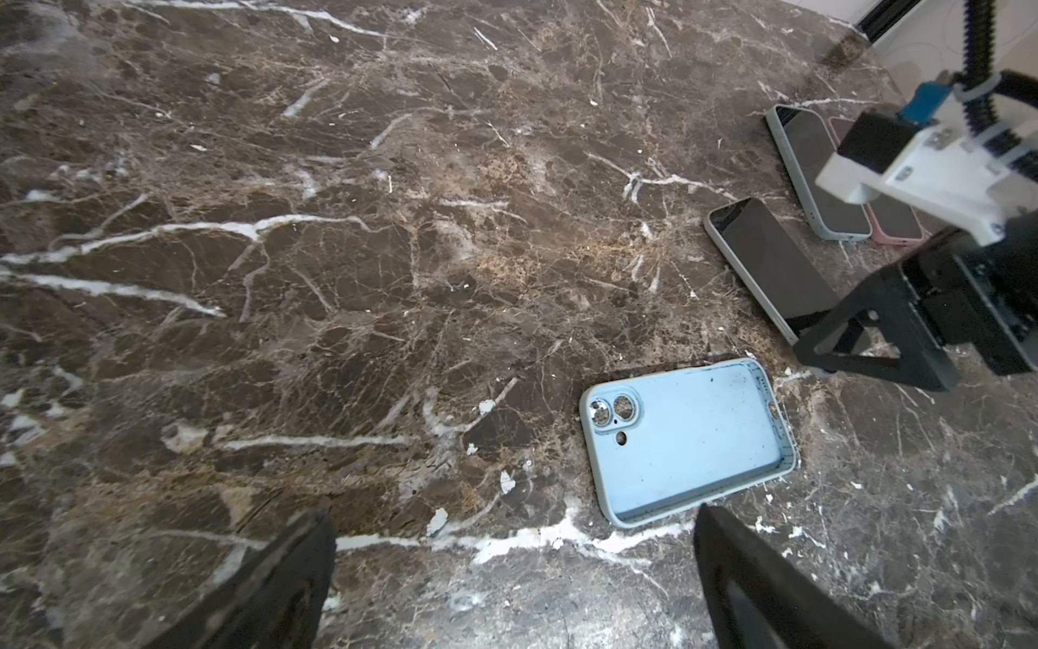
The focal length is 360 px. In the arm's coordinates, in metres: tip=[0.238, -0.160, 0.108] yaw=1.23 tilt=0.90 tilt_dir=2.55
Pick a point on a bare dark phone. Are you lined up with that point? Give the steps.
Bare dark phone: at (791, 289)
Where the gripper would land if lowered straight down: (452, 513)
Gap right in the picture ≈ 0.269 m
Gap up in the picture ≈ 0.150 m
Picture right, in the arm's axes = (cos(yaw), sin(yaw)) = (cos(1.23), sin(1.23)) = (0.334, 0.942)
Picture up, in the arm's axes = (-sin(yaw), cos(yaw)) = (-0.942, 0.334)
Move = gap right × picture right + gap up × picture up = 0.269 × (0.334, 0.942) + 0.150 × (-0.942, 0.334) = (-0.051, 0.303) m
New position = tip + move = (0.238, -0.160) + (-0.051, 0.303) = (0.187, 0.143) m
Distance to move = √((-0.051)² + 0.303²) = 0.307 m
Lined up (within 0.02 m)? 0.307 ≥ 0.02, so no
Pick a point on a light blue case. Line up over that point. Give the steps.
Light blue case: at (708, 442)
Where the gripper would land if lowered straight down: (452, 513)
Gap right in the picture ≈ 0.165 m
Gap up in the picture ≈ 0.035 m
Picture right, in the arm's axes = (cos(yaw), sin(yaw)) = (cos(1.23), sin(1.23)) = (0.334, 0.942)
Picture up, in the arm's axes = (-sin(yaw), cos(yaw)) = (-0.942, 0.334)
Move = gap right × picture right + gap up × picture up = 0.165 × (0.334, 0.942) + 0.035 × (-0.942, 0.334) = (0.022, 0.167) m
New position = tip + move = (0.238, -0.160) + (0.022, 0.167) = (0.260, 0.007) m
Distance to move = √(0.022² + 0.167²) = 0.168 m
Lined up to begin with (within 0.02 m)? 0.168 ≥ 0.02, so no
